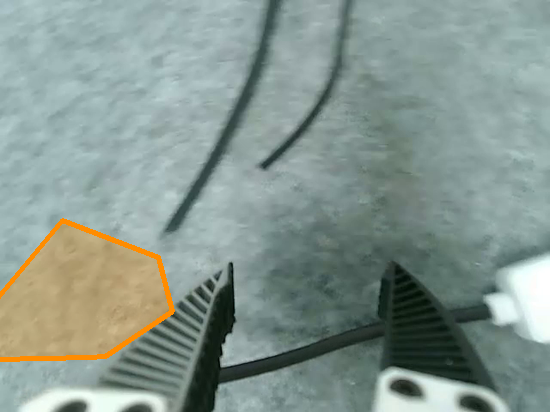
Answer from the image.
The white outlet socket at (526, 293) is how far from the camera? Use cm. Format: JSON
{"estimate_cm": 13.4}
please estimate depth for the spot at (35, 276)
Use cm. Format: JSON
{"estimate_cm": 15.4}
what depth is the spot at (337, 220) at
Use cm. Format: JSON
{"estimate_cm": 15.0}
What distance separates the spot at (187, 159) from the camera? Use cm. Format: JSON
{"estimate_cm": 15.3}
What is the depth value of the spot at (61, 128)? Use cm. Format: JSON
{"estimate_cm": 15.4}
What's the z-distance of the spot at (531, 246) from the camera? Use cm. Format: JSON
{"estimate_cm": 14.7}
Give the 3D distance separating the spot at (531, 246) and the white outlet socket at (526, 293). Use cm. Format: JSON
{"estimate_cm": 2.2}
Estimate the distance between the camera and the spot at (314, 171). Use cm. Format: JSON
{"estimate_cm": 15.1}
